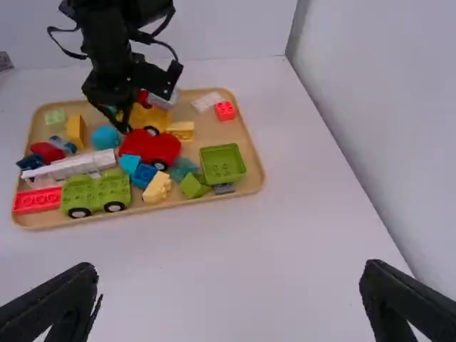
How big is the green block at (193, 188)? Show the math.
Actual size ≈ 4.0 cm
Opposite edges: (182, 180), (203, 195)
Apparent size = √((203 − 182)² + (195 − 180)²) = 26 px
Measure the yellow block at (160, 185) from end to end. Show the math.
Actual size ≈ 5.1 cm
Opposite edges: (149, 203), (168, 175)
Apparent size = √((168 − 149)² + (203 − 175)²) = 34 px
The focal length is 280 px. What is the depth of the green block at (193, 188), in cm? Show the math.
Depth = focal length × actual size / apparent size = 280 × 4.0 / 26 = 43.1 cm
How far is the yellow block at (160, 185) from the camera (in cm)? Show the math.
Depth = focal length × actual size / apparent size = 280 × 5.1 / 34 = 42.0 cm
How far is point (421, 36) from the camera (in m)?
0.372
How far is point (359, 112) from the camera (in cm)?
50.7
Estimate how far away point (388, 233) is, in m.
0.464
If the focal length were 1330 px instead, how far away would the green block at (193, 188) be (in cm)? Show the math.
Depth = focal length × actual size / apparent size = 1330 × 4.0 / 26 = 204.6 cm
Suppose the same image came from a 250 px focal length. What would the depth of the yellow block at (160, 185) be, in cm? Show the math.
Depth = focal length × actual size / apparent size = 250 × 5.1 / 34 = 37.5 cm
